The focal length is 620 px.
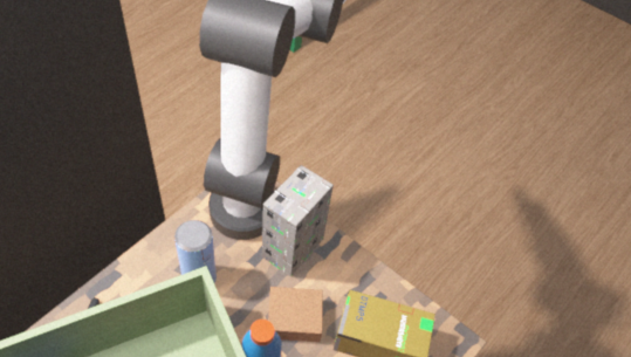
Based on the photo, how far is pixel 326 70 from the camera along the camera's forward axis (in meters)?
2.39

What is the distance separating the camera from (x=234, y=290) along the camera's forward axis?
955mm

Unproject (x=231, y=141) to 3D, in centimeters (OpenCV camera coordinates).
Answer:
(-11.9, -5.3, 86.9)

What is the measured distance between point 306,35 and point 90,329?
501 mm

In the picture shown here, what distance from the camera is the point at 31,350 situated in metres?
0.78

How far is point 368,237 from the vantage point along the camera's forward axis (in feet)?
6.41

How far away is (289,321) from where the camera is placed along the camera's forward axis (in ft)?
2.94

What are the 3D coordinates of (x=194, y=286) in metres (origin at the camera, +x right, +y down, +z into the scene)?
(-0.169, 0.151, 0.850)

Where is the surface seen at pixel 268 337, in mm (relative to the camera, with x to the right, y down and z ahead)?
(-57, 196, 750)

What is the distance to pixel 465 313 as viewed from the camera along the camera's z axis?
1.82m

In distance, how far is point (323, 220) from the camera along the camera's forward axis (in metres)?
0.96

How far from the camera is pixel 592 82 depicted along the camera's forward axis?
2462 mm

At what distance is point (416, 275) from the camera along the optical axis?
6.183ft
